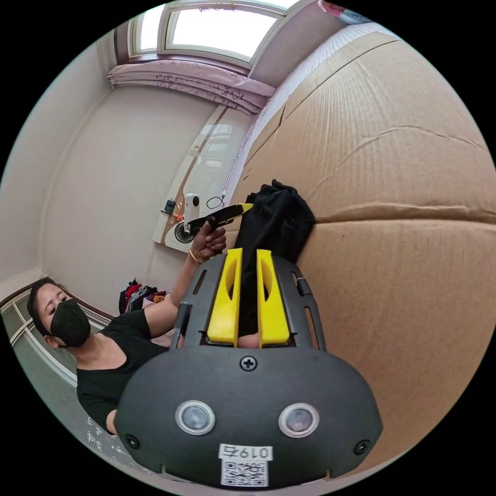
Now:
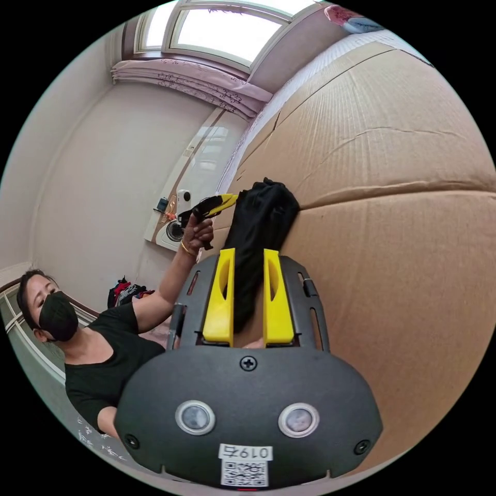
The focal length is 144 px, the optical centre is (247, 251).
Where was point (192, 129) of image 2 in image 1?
[195, 128]
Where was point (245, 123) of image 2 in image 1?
[249, 119]
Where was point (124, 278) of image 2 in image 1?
[134, 280]
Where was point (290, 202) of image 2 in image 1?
[303, 213]
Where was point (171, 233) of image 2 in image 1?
[180, 234]
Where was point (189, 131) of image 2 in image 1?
[193, 130]
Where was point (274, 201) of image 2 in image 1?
[284, 209]
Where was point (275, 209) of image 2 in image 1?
[286, 221]
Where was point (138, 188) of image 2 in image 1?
[144, 191]
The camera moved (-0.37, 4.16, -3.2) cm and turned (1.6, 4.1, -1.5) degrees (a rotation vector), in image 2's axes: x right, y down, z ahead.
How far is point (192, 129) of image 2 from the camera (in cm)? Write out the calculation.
Same point in image 1: (195, 128)
Lens distortion: too large to triangulate
Estimated depth ≈ 188.7 cm
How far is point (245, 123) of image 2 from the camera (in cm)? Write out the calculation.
Same point in image 1: (249, 119)
Lens distortion: too large to triangulate
Estimated depth ≈ 209.2 cm
